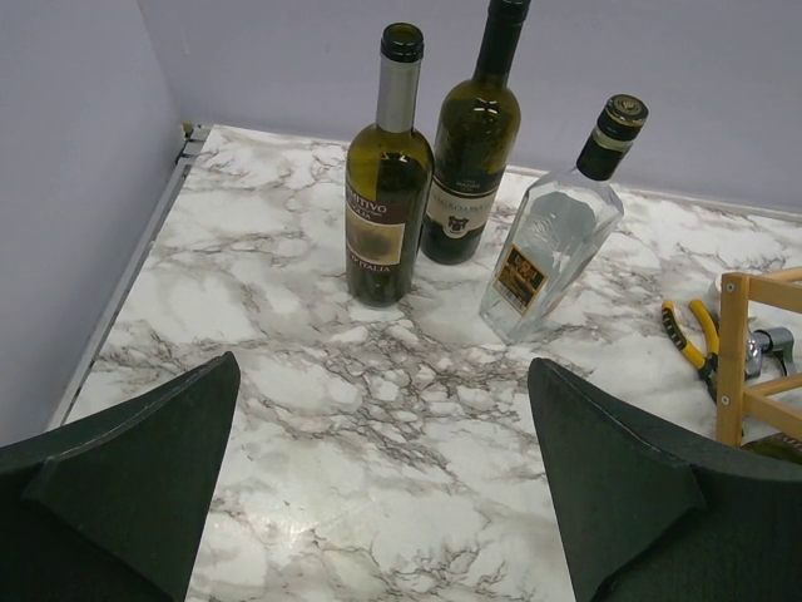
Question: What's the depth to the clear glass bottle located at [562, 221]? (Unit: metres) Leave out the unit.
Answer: 0.384

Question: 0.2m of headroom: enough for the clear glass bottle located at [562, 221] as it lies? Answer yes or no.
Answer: no

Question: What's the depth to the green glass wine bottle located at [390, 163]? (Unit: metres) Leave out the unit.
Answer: 0.383

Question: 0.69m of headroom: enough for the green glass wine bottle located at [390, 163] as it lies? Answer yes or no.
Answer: yes

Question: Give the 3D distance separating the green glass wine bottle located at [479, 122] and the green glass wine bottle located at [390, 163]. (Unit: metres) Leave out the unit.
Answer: 0.099

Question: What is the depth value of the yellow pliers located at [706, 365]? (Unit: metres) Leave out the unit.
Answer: 0.538

